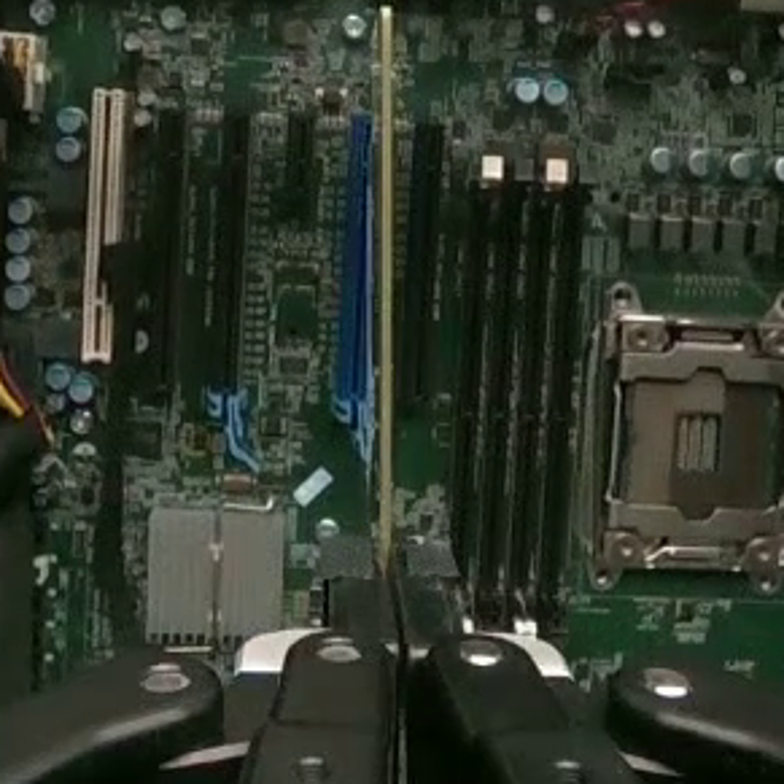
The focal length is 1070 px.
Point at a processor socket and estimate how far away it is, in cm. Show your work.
Location: (696, 402)
Edge pixels: (695, 570), (703, 319)
Span in the image = √((703 − 695)² + (570 − 319)²) = 251 px
True span ≈ 8.3 cm
Distance = focal length × true span / span in the image = 1070 × 8.3 / 251 = 35.4 cm
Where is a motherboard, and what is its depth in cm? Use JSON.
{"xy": [594, 254], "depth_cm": 34.9}
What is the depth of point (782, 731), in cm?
9.2
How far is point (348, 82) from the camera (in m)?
0.34
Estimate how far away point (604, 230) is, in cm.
34.9
